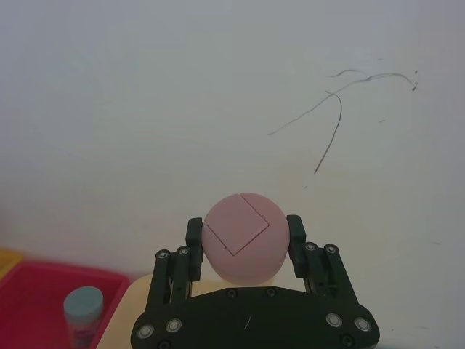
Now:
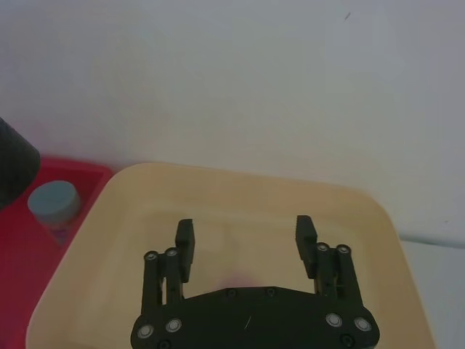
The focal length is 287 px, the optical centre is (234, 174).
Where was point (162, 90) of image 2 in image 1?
[181, 220]
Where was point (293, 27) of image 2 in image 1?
[274, 189]
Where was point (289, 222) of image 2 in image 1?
hidden
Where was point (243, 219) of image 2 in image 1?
hidden
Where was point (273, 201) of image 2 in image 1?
hidden
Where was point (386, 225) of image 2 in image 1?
hidden
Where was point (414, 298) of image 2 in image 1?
out of view
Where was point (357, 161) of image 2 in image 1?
hidden
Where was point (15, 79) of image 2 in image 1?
[73, 205]
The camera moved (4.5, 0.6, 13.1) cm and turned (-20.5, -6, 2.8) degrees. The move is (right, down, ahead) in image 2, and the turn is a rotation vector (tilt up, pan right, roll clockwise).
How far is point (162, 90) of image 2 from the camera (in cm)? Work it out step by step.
In image 1: (181, 220)
Lens distortion: small
With the camera's turn undone = (181, 220) rotated by (20.5, 6, -2.8) degrees = (211, 118)
Shift in x = 211 - 162 = 49 px
Pixels from centre = 211 - 234 = -23 px
Depth = (focal length × move right - pixels from centre × move ahead) / shift = (287 × 4.5 - (-23) × 13.1) / 49 = (1291.5 - (-301.3)) / 49 = 1592.8 / 49 = 32.5 cm
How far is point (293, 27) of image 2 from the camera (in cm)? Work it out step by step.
In image 1: (274, 189)
Lens distortion: small
With the camera's turn undone = (274, 189) rotated by (20.5, 6, -2.8) degrees = (306, 80)
Shift in y = 80 - 27 = 53 px
Pixels from centre = 80 - 174 = -94 px
Depth = (focal length × move down - pixels from centre × move ahead) / shift = (287 × 0.6 - (-94) × 13.1) / 53 = (172.2 - (-1231.4)) / 53 = 1403.6 / 53 = 26.5 cm
